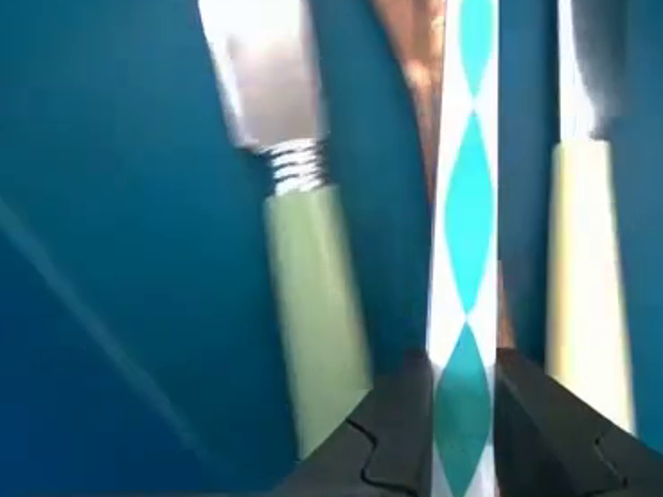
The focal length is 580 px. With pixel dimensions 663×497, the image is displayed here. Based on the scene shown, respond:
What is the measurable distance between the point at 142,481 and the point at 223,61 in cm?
8.6

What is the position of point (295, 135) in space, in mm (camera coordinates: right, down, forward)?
(-7, -22, 116)

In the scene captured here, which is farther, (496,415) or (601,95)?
(601,95)

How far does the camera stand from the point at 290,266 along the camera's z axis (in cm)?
11.6

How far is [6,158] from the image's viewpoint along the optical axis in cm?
11.7

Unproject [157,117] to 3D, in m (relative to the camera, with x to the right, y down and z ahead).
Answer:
(-0.033, -0.025, 0.117)

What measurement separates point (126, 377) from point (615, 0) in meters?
0.127

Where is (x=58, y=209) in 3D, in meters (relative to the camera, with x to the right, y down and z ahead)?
(-0.051, -0.007, 0.119)

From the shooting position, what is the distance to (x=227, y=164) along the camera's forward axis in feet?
0.389

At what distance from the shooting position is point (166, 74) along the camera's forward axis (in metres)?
0.117

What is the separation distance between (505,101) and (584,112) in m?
0.017

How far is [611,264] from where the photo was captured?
0.115 meters

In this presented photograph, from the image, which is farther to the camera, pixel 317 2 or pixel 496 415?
pixel 317 2

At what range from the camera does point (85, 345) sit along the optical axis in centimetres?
12.0

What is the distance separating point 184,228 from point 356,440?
6.5 cm

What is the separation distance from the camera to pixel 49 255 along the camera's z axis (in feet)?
0.390

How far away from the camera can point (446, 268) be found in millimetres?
100

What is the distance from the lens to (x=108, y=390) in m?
0.121

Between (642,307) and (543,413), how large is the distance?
0.066 metres

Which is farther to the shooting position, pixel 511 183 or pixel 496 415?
pixel 511 183
